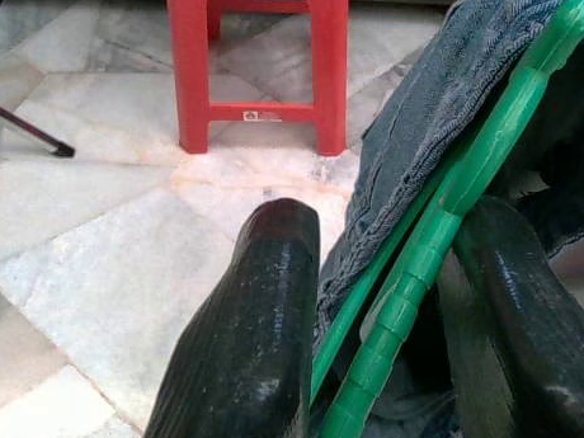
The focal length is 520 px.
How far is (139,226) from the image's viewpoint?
908 millimetres

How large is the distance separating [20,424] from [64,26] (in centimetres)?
80.6

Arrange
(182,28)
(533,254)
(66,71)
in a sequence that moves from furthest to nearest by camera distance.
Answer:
(66,71) > (182,28) > (533,254)

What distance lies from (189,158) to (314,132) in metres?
0.252

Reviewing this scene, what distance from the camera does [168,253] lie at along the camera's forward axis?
2.911ft

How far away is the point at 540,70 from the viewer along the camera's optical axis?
0.254ft

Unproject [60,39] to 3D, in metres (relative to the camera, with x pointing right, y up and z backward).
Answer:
(-0.493, 0.383, -1.108)

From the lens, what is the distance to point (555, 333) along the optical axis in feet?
0.194

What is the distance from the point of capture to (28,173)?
0.949m

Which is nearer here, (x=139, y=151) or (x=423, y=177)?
(x=423, y=177)

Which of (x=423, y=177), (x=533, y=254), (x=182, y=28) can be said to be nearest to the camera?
(x=533, y=254)

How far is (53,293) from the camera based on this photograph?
0.843 m

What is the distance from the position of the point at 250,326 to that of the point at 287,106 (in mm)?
887

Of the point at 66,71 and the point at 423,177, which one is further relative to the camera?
the point at 66,71

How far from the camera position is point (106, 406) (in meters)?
0.766

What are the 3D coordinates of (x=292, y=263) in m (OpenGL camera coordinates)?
(0.000, -0.006, -0.074)

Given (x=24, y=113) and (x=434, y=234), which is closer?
(x=434, y=234)

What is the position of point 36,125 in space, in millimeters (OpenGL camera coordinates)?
(-483, 179, -998)

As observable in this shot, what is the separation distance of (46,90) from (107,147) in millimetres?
193

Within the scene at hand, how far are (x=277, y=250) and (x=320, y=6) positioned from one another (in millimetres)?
772

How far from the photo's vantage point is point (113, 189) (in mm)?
940

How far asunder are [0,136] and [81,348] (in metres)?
0.451

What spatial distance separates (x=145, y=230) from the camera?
0.907 m
